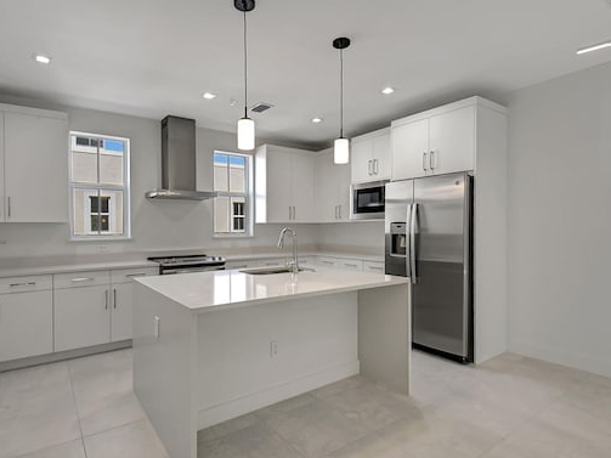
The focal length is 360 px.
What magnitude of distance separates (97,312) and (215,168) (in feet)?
8.34

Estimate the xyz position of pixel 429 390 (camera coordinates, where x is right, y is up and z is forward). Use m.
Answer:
(0.98, -1.30, 2.98)

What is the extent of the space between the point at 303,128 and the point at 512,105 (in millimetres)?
2544

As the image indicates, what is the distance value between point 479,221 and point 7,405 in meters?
4.32

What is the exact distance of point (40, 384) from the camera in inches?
114

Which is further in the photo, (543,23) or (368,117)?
(368,117)

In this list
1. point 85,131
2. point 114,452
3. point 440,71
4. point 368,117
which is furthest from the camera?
point 368,117

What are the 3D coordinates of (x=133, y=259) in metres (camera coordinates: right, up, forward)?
(-2.17, -0.38, 4.31)

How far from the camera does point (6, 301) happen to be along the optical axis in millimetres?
3105

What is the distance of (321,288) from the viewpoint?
7.63ft

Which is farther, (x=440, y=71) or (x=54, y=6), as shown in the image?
(x=440, y=71)

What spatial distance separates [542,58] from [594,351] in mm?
2606

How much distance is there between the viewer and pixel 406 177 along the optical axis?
13.5 feet

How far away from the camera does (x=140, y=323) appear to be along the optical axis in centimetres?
251

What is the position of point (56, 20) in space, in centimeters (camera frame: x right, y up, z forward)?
(-169, 142, 226)

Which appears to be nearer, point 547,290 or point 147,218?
point 547,290

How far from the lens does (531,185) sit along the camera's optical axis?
376cm

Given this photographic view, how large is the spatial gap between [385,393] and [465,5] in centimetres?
280

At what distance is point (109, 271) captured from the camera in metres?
3.68

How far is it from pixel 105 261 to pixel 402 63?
378 cm

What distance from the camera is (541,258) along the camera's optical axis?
3.72 metres

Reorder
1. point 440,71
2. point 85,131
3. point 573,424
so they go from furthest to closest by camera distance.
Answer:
point 85,131 → point 440,71 → point 573,424

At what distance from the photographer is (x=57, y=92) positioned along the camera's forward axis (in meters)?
3.52
